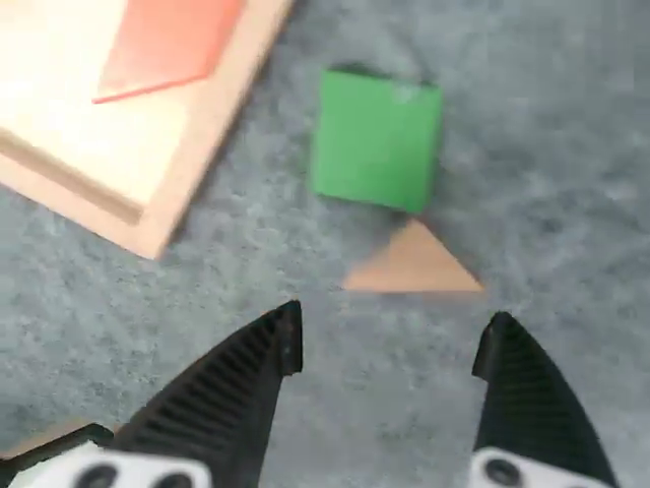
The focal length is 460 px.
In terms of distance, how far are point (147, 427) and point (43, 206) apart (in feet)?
0.36

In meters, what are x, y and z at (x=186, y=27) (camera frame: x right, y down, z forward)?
(-0.040, -0.058, 0.123)

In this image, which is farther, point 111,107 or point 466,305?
point 466,305

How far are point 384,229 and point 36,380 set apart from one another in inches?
6.15

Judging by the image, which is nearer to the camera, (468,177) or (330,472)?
(468,177)

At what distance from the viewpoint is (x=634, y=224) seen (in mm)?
153

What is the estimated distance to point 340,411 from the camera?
19.2 cm

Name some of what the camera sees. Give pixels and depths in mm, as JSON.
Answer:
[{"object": "tan triangle", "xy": [414, 264], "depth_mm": 152}, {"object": "green square", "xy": [377, 138], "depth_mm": 136}]

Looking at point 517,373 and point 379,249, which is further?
point 379,249

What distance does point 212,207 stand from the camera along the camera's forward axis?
154 millimetres

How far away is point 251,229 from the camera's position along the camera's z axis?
6.19 inches

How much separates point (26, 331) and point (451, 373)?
6.57 inches

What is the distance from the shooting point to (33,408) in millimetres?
195

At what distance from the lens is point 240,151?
0.15 metres

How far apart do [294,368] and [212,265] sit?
0.199ft

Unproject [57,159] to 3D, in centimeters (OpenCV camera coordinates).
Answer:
(-8.9, -2.7, 14.6)

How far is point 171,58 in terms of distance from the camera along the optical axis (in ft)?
0.41

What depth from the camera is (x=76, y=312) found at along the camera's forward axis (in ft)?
0.57
